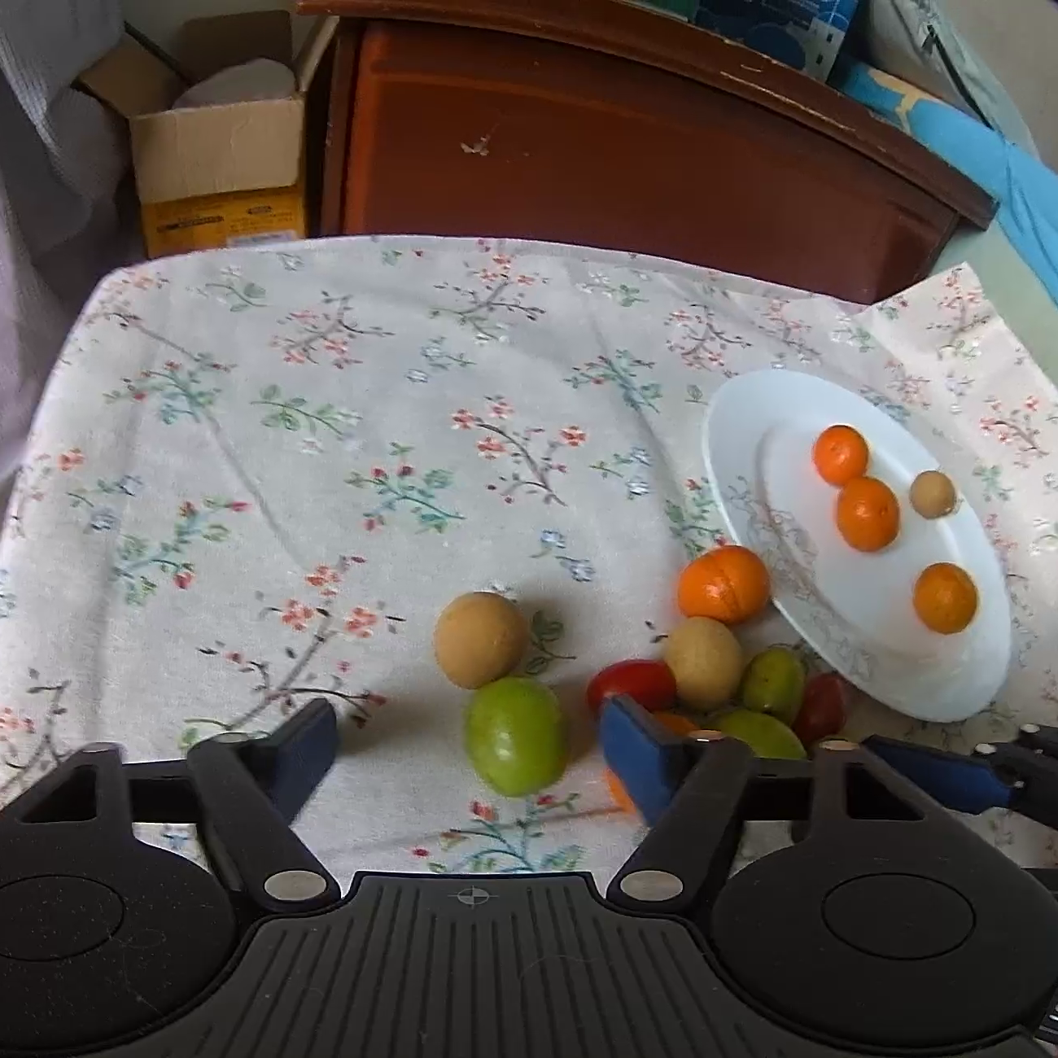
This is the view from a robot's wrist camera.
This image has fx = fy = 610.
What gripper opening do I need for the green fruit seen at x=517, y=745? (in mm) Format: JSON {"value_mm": 28}
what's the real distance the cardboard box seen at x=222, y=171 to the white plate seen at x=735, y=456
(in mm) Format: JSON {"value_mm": 386}
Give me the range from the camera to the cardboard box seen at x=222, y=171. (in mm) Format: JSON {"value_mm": 340}
